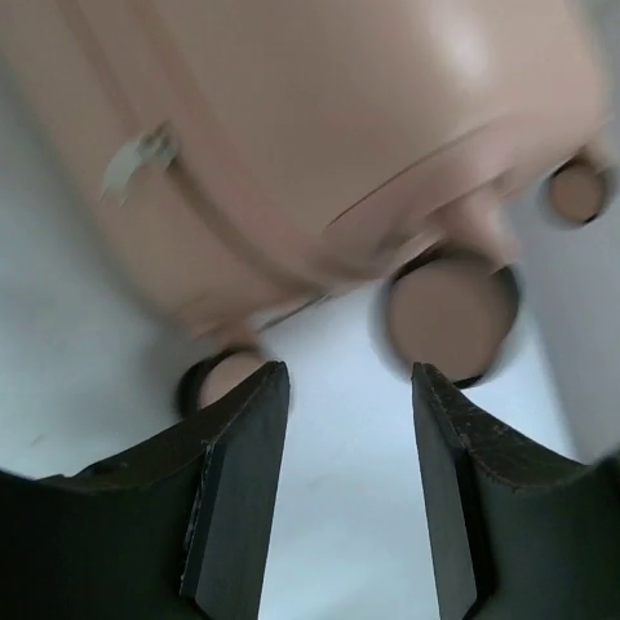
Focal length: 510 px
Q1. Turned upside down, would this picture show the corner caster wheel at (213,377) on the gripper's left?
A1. no

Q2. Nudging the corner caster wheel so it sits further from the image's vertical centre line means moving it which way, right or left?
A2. left

